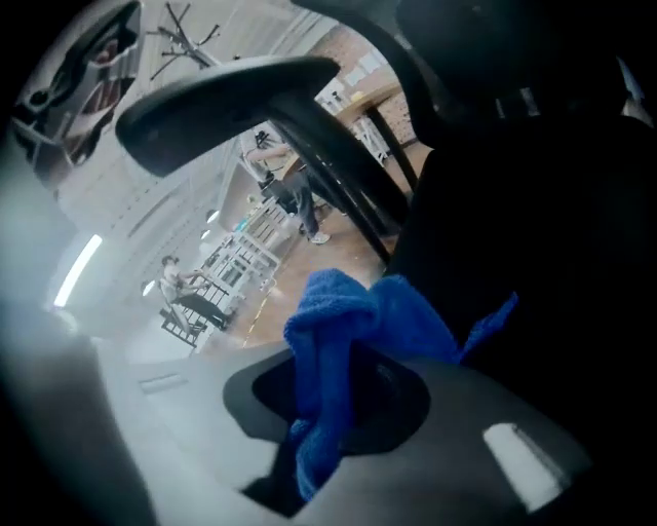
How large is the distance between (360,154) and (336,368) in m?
0.22

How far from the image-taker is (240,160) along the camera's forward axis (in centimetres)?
327.1

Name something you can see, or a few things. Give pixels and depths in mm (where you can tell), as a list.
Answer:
- cloth (359,318): 89 mm
- dark seat (535,257)

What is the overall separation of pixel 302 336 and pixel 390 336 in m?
0.06

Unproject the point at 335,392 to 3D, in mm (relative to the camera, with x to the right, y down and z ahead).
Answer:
(3, 78, 76)

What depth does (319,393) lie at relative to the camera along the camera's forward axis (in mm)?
76

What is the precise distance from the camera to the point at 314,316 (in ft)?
0.27

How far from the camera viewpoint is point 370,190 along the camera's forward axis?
200 mm

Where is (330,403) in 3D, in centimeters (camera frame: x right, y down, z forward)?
(0.0, 8.5, 7.4)

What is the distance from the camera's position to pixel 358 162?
0.566 ft

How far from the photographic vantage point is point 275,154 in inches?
42.58

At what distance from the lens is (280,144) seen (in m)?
1.06

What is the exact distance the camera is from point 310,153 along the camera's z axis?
1.517 ft
